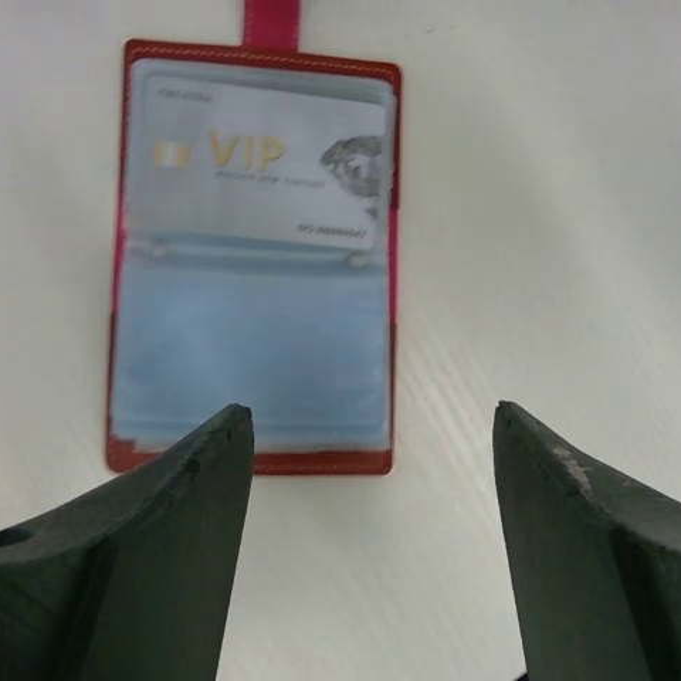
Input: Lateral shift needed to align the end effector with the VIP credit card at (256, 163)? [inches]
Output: For the VIP credit card at (256, 163): 1.7in to the left.
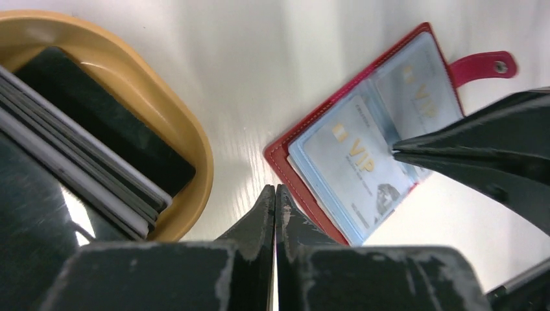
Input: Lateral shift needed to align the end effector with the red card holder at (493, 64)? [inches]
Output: For the red card holder at (493, 64): 6.3in to the right.
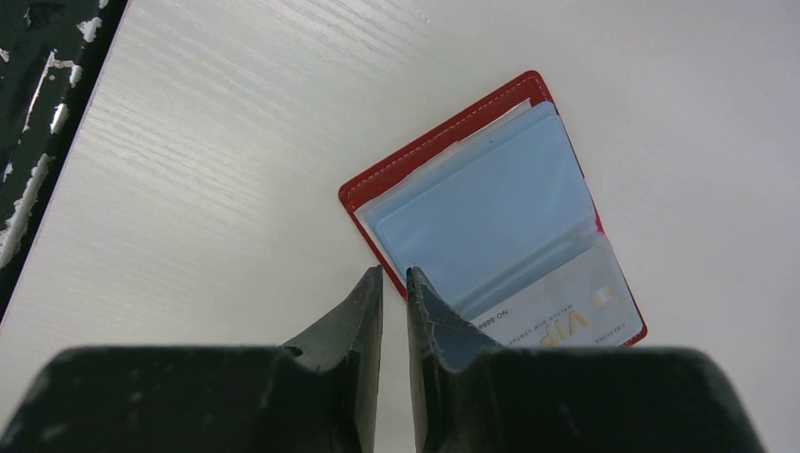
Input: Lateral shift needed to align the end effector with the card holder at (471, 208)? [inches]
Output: For the card holder at (471, 208): 1.3in to the right.
